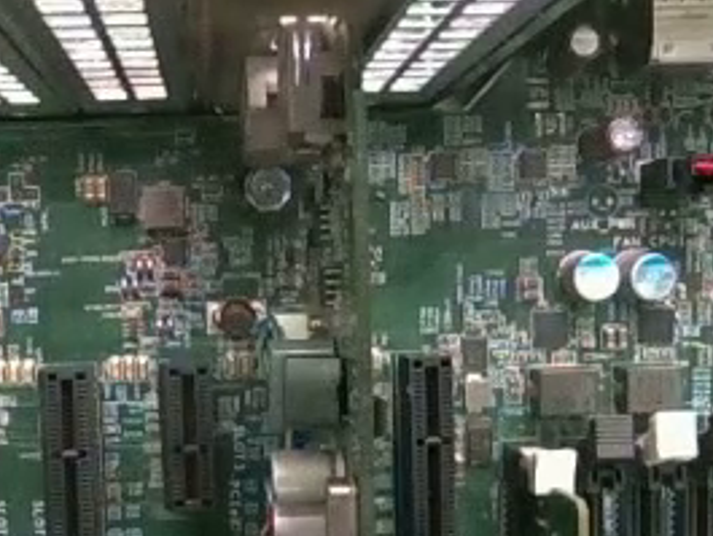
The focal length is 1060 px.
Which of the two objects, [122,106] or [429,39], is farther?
[122,106]

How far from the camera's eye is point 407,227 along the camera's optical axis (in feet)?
0.621

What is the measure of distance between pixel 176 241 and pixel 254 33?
6.5 cm

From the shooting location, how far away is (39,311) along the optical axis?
0.180 meters

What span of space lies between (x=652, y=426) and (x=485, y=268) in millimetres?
39

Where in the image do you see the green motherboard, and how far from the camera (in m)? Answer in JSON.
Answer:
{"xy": [49, 230], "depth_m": 0.181}

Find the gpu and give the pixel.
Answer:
[302, 502]

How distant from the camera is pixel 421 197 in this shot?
0.190 meters

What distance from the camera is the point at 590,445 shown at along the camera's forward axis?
0.584ft

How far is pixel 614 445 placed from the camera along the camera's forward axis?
0.175 m

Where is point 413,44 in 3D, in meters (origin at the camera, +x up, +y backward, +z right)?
(0.029, -0.141, 0.007)

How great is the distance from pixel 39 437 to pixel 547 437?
0.090 metres

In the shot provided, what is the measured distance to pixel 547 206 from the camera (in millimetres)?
192

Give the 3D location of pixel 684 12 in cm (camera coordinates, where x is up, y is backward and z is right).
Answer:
(4.0, -17.9, 5.2)

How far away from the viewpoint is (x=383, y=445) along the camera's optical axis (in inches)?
7.34

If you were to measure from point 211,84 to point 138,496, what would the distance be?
7.4cm

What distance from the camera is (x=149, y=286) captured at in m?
0.183

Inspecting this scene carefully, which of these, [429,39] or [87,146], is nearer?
[429,39]
